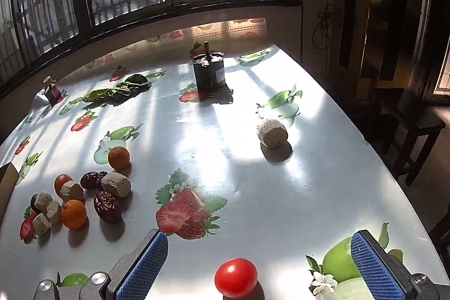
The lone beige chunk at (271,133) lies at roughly 25cm from the camera.
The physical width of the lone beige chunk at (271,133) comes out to 4cm.
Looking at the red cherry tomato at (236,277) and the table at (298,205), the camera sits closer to the red cherry tomato.
